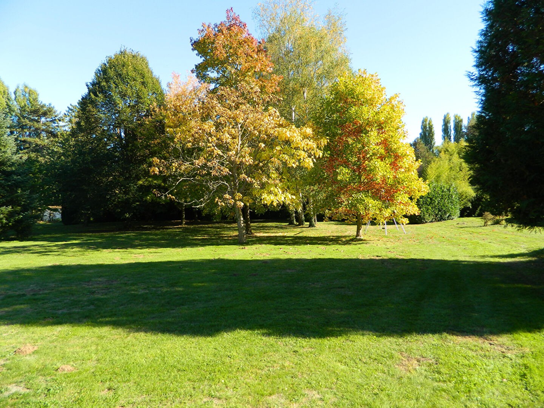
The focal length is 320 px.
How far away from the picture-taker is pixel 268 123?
14.7m

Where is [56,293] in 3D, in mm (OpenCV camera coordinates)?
(-4949, 2048, 7293)

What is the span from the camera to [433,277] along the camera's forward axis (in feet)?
26.8

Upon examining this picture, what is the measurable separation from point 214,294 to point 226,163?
30.7 ft

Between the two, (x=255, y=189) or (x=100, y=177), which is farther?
(x=100, y=177)

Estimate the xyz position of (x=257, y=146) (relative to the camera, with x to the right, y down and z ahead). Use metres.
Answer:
(-0.77, -2.98, 16.47)

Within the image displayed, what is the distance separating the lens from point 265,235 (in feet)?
64.1

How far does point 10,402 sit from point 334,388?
336cm

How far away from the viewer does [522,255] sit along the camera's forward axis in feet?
35.2

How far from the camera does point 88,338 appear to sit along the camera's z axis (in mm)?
4844

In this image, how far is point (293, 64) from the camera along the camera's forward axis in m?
21.8

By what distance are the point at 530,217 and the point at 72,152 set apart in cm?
2854

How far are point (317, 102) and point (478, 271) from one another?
51.3ft

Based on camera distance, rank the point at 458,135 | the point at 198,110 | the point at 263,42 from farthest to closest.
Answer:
the point at 458,135 → the point at 263,42 → the point at 198,110

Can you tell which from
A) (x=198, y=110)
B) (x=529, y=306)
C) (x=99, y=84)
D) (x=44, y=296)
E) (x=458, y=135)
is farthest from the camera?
(x=458, y=135)

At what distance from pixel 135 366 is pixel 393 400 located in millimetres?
3027

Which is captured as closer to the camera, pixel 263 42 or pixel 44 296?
pixel 44 296

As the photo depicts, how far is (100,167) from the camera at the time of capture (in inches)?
947

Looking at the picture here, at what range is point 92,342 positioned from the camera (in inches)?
186

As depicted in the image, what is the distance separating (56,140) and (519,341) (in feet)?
168

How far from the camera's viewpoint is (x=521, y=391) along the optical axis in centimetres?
336

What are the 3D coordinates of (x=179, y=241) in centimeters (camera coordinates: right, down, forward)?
(-513, 209, 1767)

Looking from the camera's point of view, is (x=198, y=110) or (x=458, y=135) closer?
(x=198, y=110)
